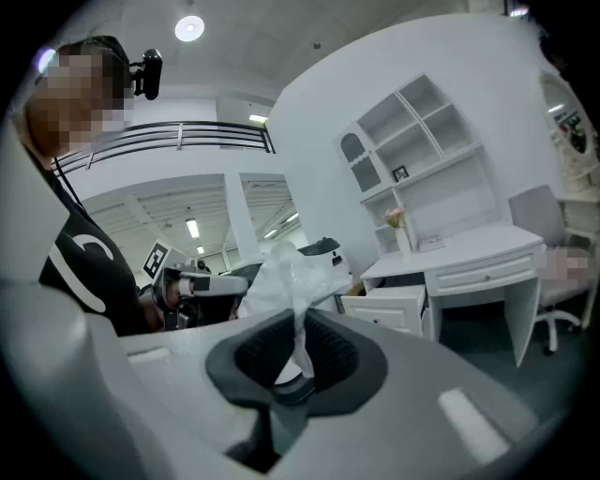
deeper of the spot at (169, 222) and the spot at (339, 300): spot at (169, 222)
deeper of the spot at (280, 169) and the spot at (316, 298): spot at (280, 169)
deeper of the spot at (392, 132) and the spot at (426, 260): spot at (392, 132)
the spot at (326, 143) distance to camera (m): 1.608
